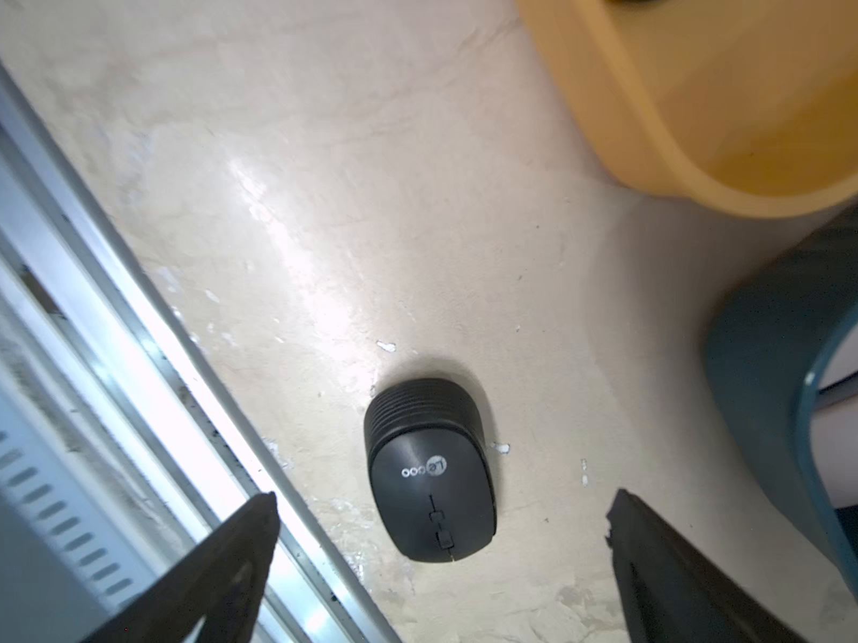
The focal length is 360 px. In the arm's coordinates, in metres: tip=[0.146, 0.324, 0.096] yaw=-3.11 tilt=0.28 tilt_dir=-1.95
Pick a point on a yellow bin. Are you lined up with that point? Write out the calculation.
Yellow bin: at (756, 108)
Where the gripper would land: (427, 397)
Offset right in the picture ≈ 0.148 m
Offset up in the picture ≈ 0.123 m
Picture right, in the arm's axes = (cos(yaw), sin(yaw)) = (cos(-3.11), sin(-3.11)) = (-1.000, -0.032)
Picture up, in the arm's axes = (-sin(yaw), cos(yaw)) = (0.032, -1.000)
Move = offset right × picture right + offset up × picture up = 0.148 × (-1.000, -0.032) + 0.123 × (0.032, -1.000) = (-0.144, -0.128) m
Goal = tip + move = (0.146, 0.324) + (-0.144, -0.128) = (0.002, 0.196) m
Distance to move = √((-0.144)² + (-0.128)²) = 0.193 m
Lined up (within 0.02 m)? 0.193 ≥ 0.02, so no
